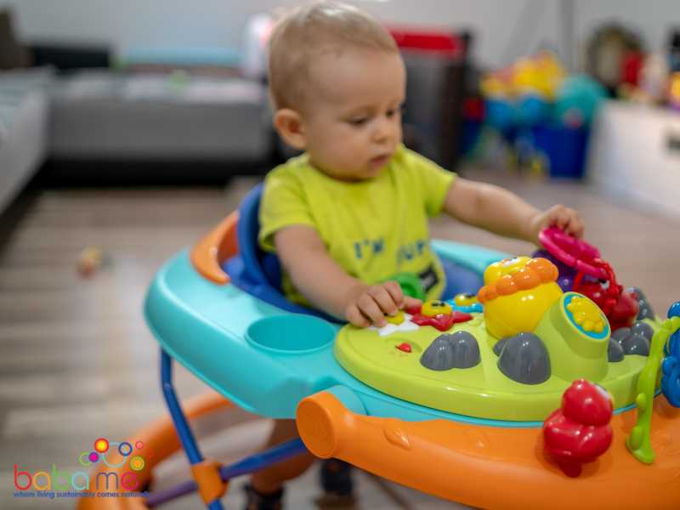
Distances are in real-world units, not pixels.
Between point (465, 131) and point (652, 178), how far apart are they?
2.98 ft

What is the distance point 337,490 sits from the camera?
2.81 ft

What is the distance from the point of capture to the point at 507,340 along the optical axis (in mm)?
487

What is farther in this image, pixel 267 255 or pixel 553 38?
pixel 553 38

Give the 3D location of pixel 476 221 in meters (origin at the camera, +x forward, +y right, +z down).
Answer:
(0.81, 0.16, -0.04)

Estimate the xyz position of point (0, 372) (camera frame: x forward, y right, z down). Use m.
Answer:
(1.14, -0.57, 0.20)

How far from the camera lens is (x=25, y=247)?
1.86m

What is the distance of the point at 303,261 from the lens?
2.19 feet

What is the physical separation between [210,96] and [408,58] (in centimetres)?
82

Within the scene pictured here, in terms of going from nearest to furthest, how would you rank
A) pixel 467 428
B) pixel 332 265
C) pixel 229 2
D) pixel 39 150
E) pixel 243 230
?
pixel 467 428 < pixel 332 265 < pixel 243 230 < pixel 39 150 < pixel 229 2

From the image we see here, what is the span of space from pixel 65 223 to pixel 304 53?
5.41ft

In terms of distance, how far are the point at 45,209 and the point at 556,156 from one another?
2073 millimetres

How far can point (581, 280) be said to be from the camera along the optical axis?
56cm

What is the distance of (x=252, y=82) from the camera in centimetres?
309

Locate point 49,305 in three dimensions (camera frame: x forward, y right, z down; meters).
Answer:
(1.45, -0.62, 0.11)

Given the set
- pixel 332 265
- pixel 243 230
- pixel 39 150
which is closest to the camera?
pixel 332 265

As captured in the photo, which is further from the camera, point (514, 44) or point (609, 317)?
point (514, 44)

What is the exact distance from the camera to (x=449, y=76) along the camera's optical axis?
2479 mm

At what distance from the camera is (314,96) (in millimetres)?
693

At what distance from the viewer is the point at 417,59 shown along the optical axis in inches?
105

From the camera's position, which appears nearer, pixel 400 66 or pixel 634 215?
pixel 400 66

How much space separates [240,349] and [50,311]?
3.26 feet

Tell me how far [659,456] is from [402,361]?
0.59 ft
